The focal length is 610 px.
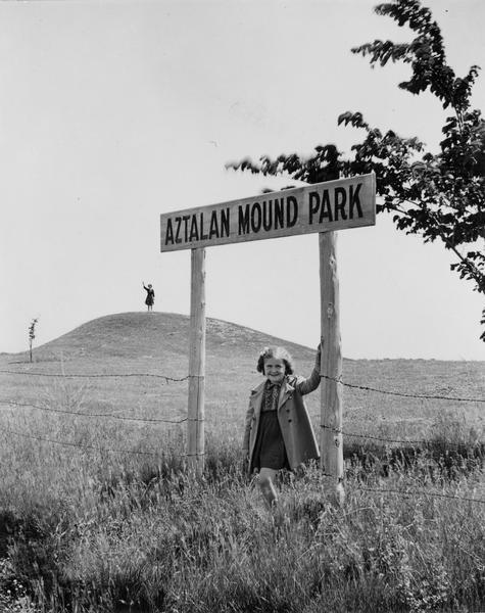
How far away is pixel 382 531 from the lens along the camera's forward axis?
3.91 m

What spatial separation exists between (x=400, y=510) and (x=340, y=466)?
0.72 meters

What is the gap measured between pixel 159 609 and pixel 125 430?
5.86 metres

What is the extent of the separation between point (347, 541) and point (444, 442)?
4950mm

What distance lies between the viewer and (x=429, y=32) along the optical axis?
8.10 metres

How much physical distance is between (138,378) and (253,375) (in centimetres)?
482

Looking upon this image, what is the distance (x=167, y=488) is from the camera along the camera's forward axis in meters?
5.70

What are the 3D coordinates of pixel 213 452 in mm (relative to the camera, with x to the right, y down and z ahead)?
(-332, 1688, 7117)

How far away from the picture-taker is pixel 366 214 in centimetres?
492

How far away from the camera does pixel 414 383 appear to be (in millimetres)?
19375

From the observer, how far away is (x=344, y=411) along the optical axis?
13844mm

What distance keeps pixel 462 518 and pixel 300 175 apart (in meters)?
5.65

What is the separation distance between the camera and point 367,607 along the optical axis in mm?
3402

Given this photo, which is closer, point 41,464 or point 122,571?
point 122,571

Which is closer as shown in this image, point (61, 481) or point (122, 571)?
point (122, 571)

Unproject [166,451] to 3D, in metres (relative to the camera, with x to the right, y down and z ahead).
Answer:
(-0.85, 1.63, 6.91)

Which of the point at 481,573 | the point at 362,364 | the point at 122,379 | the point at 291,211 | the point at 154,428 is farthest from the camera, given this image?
the point at 362,364

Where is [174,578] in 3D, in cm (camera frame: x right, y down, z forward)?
(-43, 171, 386)

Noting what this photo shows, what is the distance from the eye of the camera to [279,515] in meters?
4.52

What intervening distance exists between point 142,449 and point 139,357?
2723 centimetres

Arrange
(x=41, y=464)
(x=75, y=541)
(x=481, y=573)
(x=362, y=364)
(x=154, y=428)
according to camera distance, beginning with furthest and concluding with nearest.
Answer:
(x=362, y=364) > (x=154, y=428) > (x=41, y=464) > (x=75, y=541) > (x=481, y=573)

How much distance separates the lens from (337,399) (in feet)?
16.7

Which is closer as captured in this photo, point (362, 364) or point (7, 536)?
point (7, 536)
